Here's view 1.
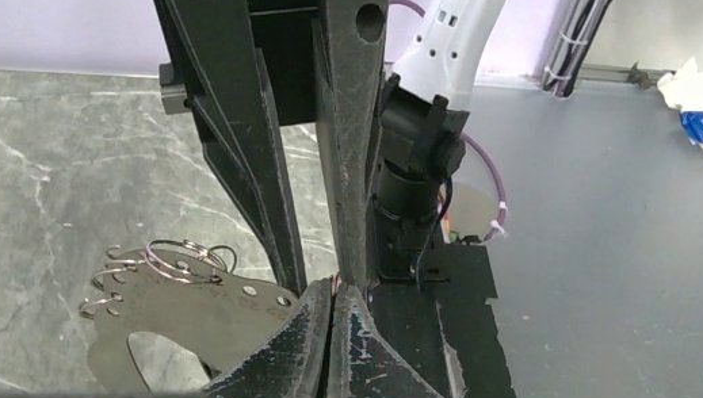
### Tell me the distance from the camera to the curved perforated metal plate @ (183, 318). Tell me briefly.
Close to 0.163 m.

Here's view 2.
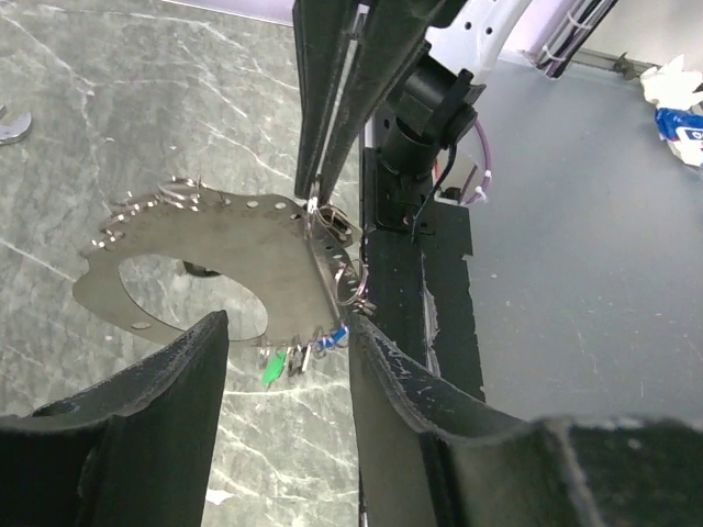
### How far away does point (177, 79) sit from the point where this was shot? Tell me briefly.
0.558 m.

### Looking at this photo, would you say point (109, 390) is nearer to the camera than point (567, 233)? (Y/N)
Y

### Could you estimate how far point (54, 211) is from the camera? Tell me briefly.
I'd estimate 0.431 m.

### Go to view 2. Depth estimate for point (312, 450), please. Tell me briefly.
0.392 m from the camera.

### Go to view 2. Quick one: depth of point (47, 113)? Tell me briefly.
Roughly 0.485 m.

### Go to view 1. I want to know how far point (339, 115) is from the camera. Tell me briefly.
I'd estimate 0.156 m.

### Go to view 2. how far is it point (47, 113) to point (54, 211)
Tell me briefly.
About 0.132 m.

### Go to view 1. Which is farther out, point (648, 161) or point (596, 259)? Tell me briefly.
Point (648, 161) is more distant.

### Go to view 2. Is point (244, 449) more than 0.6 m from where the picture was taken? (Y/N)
N

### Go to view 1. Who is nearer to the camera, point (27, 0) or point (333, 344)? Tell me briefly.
point (333, 344)

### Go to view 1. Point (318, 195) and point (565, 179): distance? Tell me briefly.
Somewhere around 0.294 m.

